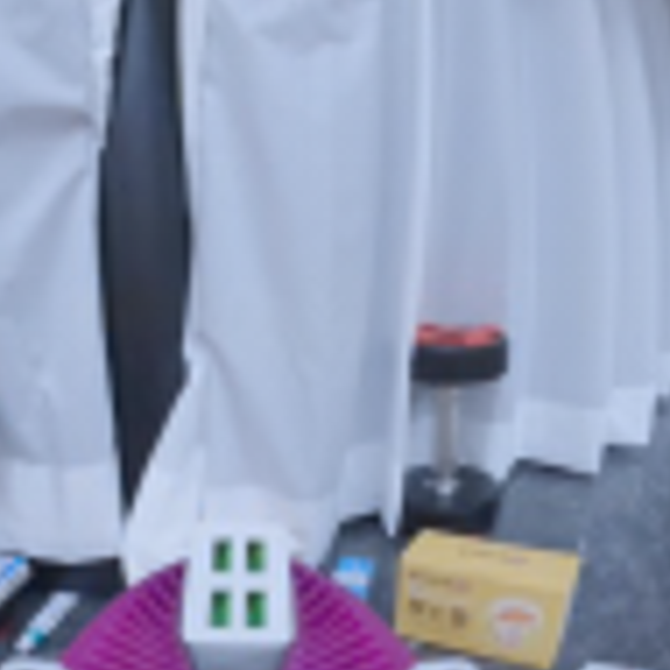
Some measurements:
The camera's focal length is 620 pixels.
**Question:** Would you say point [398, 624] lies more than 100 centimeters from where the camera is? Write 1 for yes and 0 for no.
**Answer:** 0

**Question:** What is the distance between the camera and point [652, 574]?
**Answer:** 64.4 centimeters

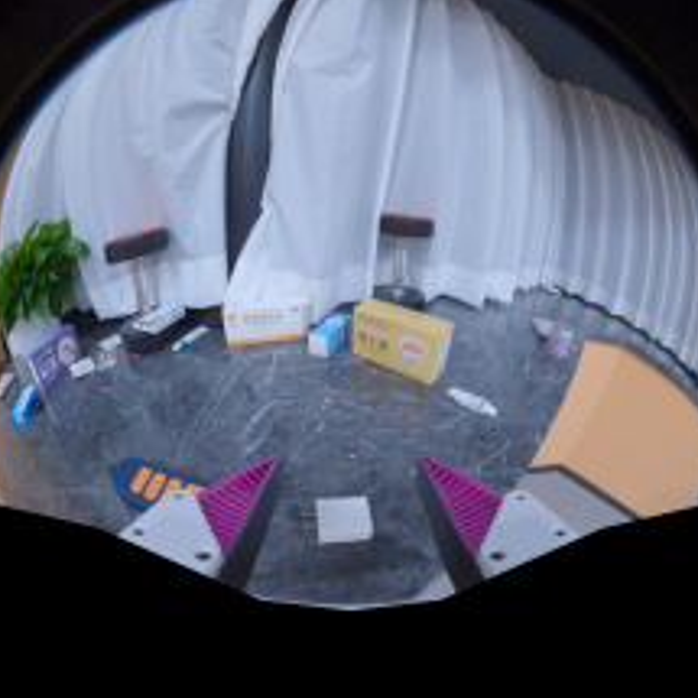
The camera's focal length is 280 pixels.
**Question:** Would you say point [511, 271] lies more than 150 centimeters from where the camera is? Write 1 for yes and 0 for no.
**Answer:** 0

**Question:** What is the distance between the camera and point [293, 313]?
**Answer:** 58.7 centimeters

